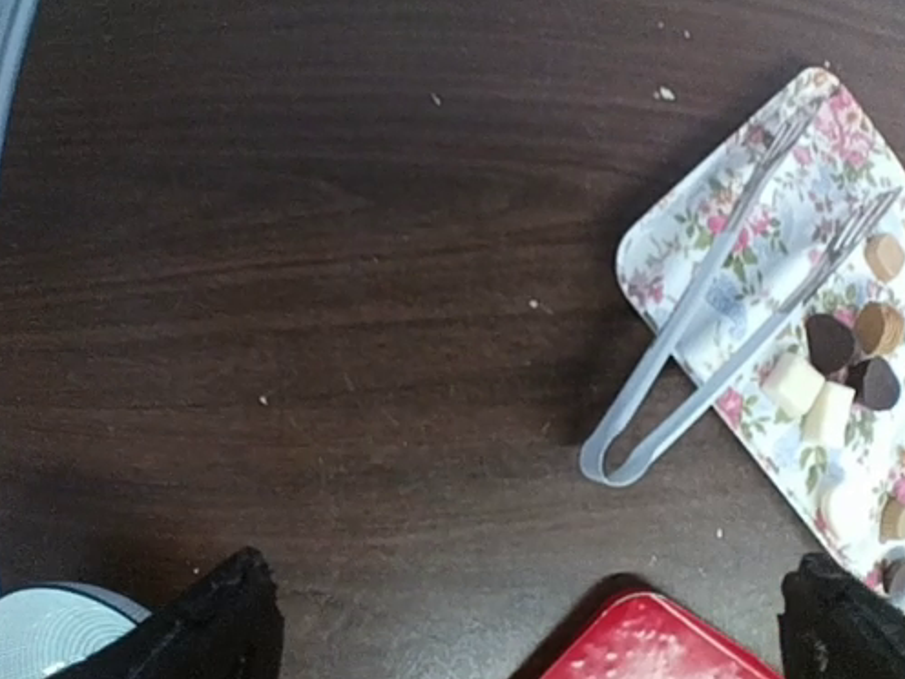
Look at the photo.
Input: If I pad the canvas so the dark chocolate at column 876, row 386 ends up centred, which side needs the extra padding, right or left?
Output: right
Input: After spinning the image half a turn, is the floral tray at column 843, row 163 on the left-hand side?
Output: yes
